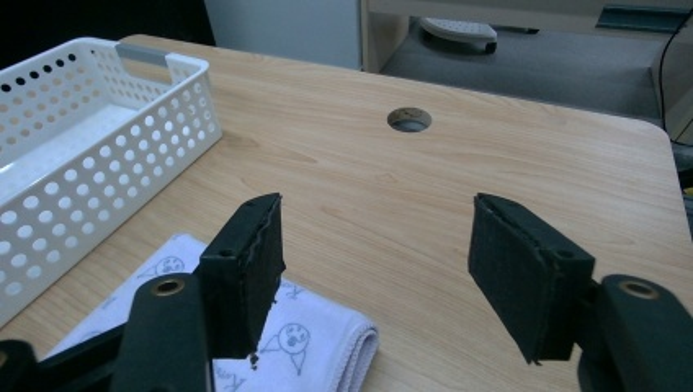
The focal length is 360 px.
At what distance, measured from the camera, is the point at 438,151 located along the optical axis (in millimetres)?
355

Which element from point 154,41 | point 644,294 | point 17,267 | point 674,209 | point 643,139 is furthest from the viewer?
point 154,41

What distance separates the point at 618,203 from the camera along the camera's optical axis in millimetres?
295

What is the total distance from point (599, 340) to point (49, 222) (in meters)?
0.323

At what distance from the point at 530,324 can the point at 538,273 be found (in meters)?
0.011

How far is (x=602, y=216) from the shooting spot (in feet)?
0.941

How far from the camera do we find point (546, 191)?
30.8 cm

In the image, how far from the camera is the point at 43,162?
37.9 cm

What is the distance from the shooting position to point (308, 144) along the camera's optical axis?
0.375m

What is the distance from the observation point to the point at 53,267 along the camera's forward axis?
26.9 centimetres

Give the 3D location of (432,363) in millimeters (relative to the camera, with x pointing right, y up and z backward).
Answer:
(53, -103, -218)

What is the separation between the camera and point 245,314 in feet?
0.229

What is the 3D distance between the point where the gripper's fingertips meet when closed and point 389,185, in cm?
21.7

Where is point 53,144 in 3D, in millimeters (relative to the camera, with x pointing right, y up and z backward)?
(-334, 58, -402)

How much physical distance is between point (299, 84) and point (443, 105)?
0.187m

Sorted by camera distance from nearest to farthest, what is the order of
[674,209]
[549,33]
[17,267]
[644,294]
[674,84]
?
[644,294], [17,267], [674,209], [674,84], [549,33]

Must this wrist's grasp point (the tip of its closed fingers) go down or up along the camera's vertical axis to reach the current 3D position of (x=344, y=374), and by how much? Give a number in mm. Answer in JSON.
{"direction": "down", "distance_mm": 87}

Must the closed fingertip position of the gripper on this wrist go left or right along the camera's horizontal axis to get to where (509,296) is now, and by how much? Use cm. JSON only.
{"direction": "right", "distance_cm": 2.8}

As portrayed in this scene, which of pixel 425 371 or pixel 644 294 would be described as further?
pixel 425 371

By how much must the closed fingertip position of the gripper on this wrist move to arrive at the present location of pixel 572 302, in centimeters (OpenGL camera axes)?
(3.4, -1.4, 4.5)

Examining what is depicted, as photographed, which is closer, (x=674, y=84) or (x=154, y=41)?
(x=154, y=41)

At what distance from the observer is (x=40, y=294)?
0.270m

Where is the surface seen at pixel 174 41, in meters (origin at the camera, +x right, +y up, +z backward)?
(-0.284, 0.255, -0.585)

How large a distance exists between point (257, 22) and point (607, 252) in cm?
155.0

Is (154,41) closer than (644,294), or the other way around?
(644,294)

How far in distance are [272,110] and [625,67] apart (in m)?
1.749

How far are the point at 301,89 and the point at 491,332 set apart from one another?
0.355 metres
